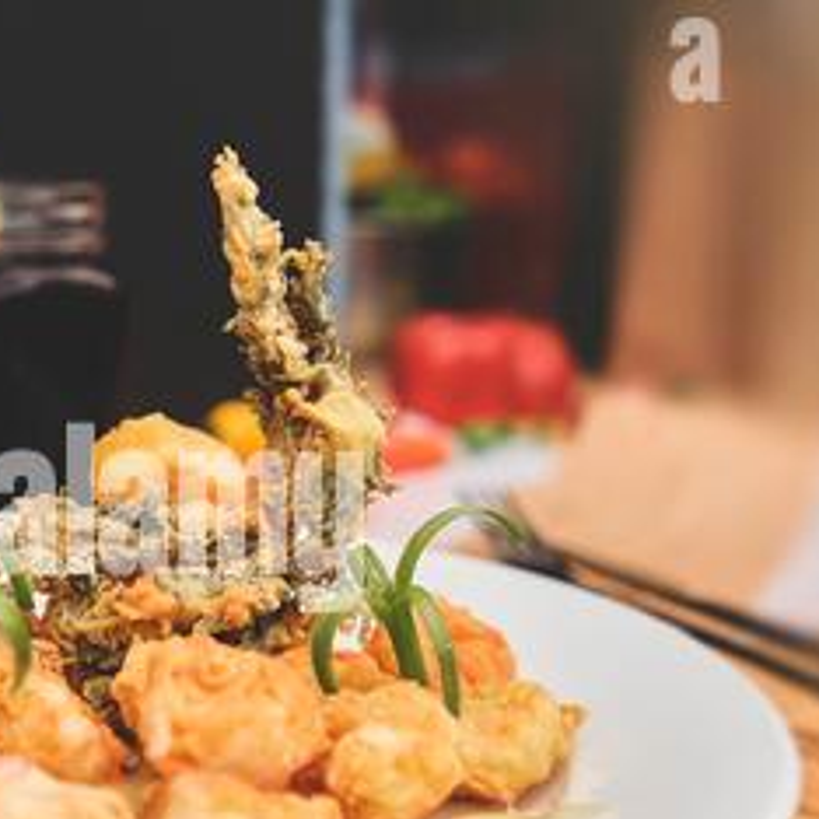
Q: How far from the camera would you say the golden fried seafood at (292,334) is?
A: 602 millimeters
